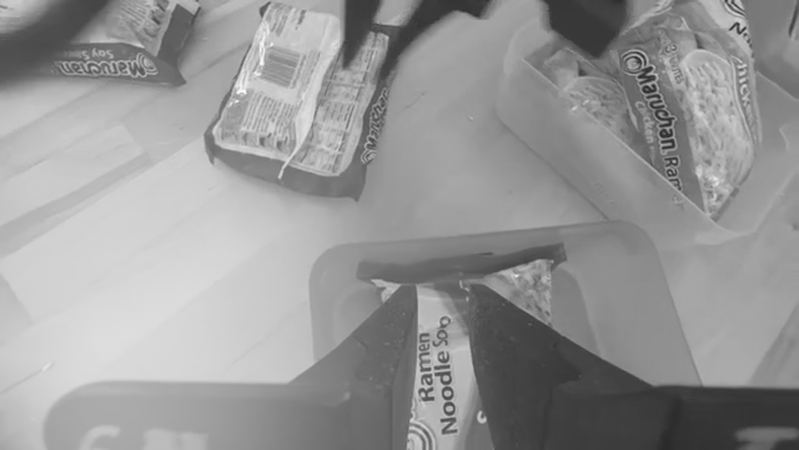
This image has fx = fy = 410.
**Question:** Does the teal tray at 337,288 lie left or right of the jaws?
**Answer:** left

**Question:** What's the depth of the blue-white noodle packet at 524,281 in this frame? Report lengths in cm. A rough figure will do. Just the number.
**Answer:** 22

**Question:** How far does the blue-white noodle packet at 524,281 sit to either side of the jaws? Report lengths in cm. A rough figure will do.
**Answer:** 5 right

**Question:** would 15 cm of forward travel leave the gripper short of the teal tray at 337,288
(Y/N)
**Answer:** N

